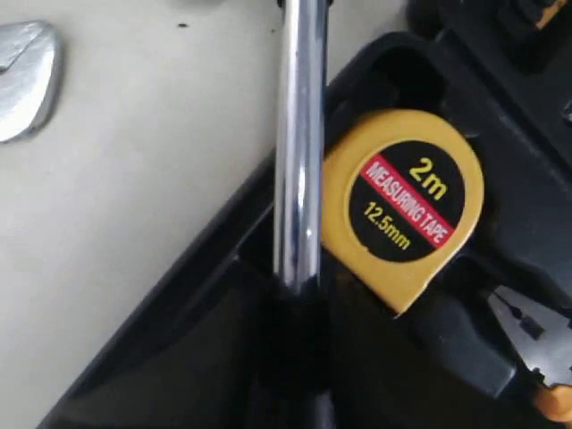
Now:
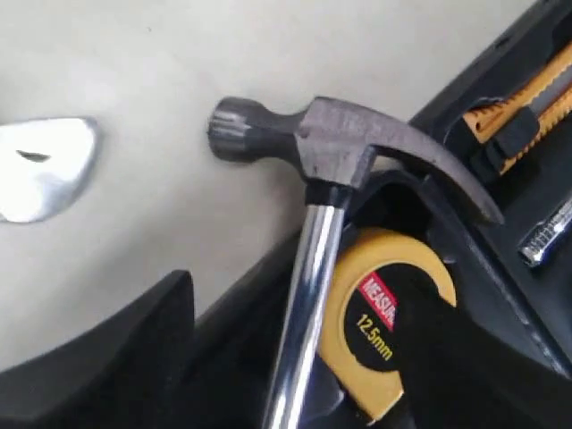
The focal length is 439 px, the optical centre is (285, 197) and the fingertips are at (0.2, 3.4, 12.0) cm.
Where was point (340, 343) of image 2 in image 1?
[349, 235]
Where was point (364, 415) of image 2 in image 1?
[389, 309]
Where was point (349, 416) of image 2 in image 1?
[376, 313]
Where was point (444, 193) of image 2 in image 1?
[463, 52]
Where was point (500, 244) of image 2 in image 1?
[538, 111]
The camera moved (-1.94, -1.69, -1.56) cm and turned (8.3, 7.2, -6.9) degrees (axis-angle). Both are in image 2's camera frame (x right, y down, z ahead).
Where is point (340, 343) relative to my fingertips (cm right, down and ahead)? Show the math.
In image 1: (349, 235)
Lens distortion: small
Without the rotation = (349, 235) rotated by (-8.3, -7.2, 6.9) degrees = (285, 304)
Disparity in x = 285 − 340 = -55 px
Pixels from centre = 285 − 285 = 0 px
Depth = (focal length × move right − pixels from centre × move ahead) ÷ disparity = (439 × (-1.94) − 0 × (-1.56)) ÷ (-55) = (-851.66 − 0) ÷ (-55) = -851.66 ÷ (-55) = 15.5 cm
Right of the camera = (x − centre x) × depth ÷ focal length = (340 − 285) × 15.5 ÷ 439 = 1.9 cm
Down from the camera = (y − centre y) × depth ÷ focal length = (343 − 197) × 15.5 ÷ 439 = 5.2 cm
Offset = (right, down, depth) − fingertips = (1.9, 5.2, 15.5) − (0.2, 3.4, 12.0) = (1.7, 1.8, 3.5) cm
Is that point where the fingertips would close? no
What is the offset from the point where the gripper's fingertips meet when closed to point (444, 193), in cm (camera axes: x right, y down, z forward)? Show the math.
In image 1: (463, 52)
Lens distortion: small
Without the rotation = (463, 52) rotated by (-8.3, -7.2, 6.9) degrees = (408, 142)
Disparity in y = 142 − 193 = -51 px
Pixels from centre = 142 − 197 = -55 px
Depth = (focal length × move down − pixels from centre × move ahead) ÷ disparity = (439 × (-1.69) − (-55) × (-1.56)) ÷ (-51) = (-741.91 − 85.8) ÷ (-51) = -827.71 ÷ (-51) = 16.2 cm
Right of the camera = (x − centre x) × depth ÷ focal length = (444 − 285) × 16.2 ÷ 439 = 5.9 cm
Down from the camera = (y − centre y) × depth ÷ focal length = (193 − 197) × 16.2 ÷ 439 = -0.1 cm
Offset = (right, down, depth) − fingertips = (5.9, -0.1, 16.2) − (0.2, 3.4, 12.0) = (5.7, -3.5, 4.2) cm
Is that point where the fingertips would close? no
